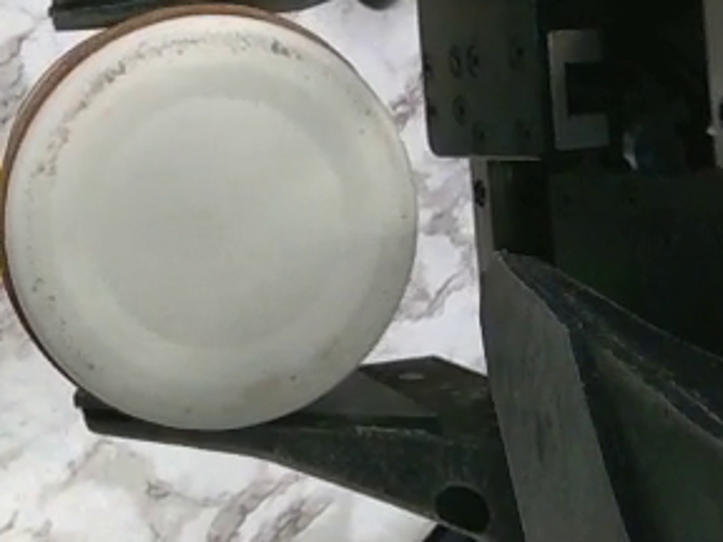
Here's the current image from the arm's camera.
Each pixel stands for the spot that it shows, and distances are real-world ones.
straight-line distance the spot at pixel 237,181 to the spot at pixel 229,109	1cm
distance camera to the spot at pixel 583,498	11cm
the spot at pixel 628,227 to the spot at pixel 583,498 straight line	6cm
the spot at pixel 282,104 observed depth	15cm
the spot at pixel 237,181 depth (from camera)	15cm
